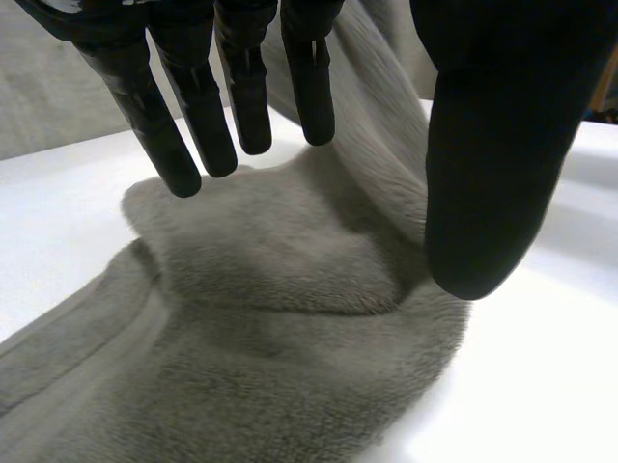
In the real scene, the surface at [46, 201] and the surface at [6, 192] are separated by 8.5 cm, point to point.
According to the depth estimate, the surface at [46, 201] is 44.7 cm from the camera.
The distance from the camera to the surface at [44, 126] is 64.4 cm.
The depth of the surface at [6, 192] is 48.2 cm.
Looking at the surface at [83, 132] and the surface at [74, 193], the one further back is the surface at [83, 132].
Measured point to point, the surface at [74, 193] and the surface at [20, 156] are 26.6 cm apart.
